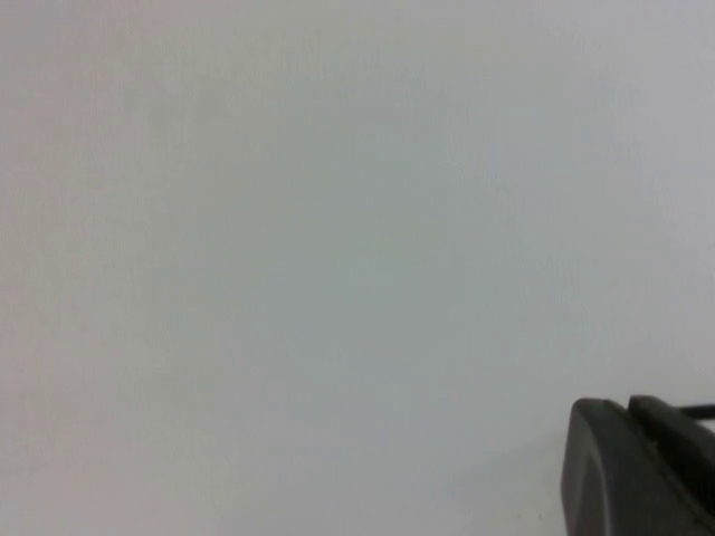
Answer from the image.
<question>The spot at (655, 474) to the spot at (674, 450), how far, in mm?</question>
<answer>10 mm</answer>
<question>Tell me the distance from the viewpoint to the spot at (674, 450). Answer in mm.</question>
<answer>95 mm</answer>
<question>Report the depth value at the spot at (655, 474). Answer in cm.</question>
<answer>8.7 cm</answer>
